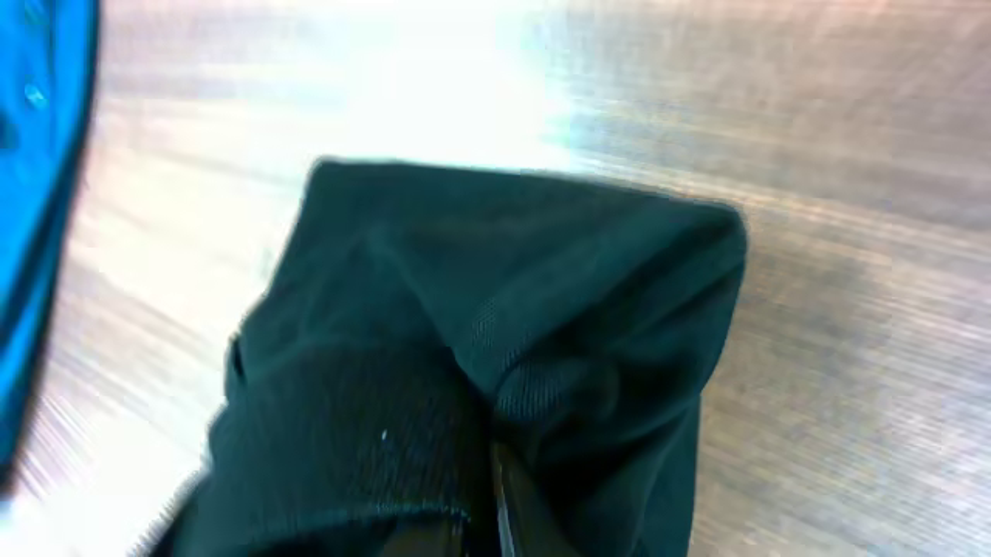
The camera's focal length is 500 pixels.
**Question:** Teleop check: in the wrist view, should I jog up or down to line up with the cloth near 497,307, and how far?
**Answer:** 0.002 m up

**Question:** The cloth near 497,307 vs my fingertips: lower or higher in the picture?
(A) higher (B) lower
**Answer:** (A) higher

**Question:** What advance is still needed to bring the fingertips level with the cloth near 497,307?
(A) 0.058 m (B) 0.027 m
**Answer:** (A) 0.058 m

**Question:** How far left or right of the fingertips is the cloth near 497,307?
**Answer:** 0.002 m to the right

